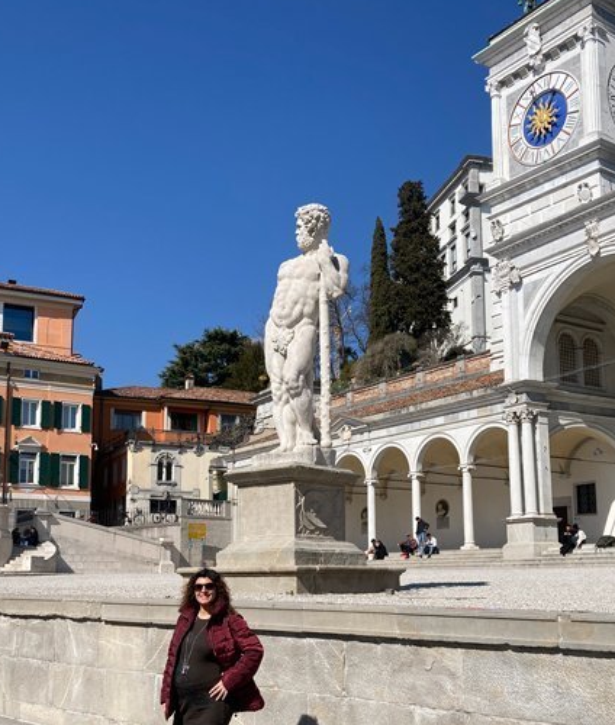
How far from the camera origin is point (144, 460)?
54772 millimetres

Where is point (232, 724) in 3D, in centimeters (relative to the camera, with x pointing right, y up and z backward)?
(-51, -247, -634)

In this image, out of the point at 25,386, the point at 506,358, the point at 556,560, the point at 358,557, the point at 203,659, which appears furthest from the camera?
the point at 25,386

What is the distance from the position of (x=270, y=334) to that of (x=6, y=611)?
3.74 metres

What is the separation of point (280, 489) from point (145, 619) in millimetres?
2340

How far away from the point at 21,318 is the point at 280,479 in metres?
49.8

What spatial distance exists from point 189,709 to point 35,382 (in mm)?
50024

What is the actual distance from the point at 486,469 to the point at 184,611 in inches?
1331

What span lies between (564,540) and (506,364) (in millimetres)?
6401

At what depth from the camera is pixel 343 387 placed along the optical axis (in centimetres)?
4976

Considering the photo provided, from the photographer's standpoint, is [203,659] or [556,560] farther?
[556,560]

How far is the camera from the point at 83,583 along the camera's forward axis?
17817 millimetres

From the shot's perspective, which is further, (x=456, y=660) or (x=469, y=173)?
(x=469, y=173)

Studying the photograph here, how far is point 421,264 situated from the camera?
2157 inches

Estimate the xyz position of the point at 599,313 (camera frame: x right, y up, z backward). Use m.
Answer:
(11.03, 1.83, -35.37)

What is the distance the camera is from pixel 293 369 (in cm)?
945

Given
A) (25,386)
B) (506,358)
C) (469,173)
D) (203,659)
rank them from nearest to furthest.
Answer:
(203,659)
(506,358)
(25,386)
(469,173)

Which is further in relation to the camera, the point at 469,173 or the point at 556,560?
the point at 469,173

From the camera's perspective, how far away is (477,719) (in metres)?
4.91

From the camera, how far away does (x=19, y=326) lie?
55672 mm

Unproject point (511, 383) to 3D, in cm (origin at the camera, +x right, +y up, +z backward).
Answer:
(710, -74, -3260)

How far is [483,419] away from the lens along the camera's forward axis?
34.9 m

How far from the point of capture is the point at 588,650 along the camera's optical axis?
4444 mm
